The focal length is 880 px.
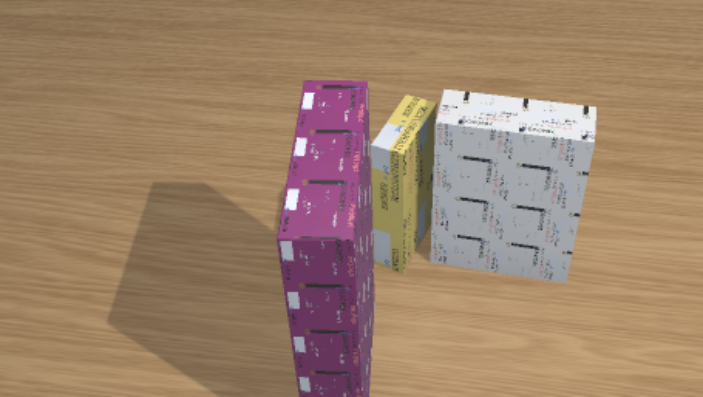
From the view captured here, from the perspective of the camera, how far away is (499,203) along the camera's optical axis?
946mm

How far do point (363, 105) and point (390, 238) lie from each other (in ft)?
0.905

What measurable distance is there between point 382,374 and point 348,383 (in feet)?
0.529

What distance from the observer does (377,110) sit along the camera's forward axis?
48.91 inches

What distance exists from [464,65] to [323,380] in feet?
2.184

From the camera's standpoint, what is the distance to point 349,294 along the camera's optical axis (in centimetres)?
69.2

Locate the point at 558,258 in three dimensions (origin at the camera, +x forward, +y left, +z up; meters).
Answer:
(0.986, -0.232, -0.067)

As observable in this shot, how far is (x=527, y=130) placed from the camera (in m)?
0.871

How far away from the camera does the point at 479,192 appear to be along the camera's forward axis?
0.941 metres

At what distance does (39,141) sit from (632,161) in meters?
0.806

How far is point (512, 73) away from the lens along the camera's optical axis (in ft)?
4.234

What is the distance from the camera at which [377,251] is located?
3.358ft

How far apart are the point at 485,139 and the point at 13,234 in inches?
23.83

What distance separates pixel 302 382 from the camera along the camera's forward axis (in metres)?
0.786

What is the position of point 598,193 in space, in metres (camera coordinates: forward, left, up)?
(1.111, -0.314, 0.006)

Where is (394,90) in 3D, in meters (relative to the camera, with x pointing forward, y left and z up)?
(1.273, -0.063, 0.157)

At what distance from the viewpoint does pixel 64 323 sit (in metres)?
1.002
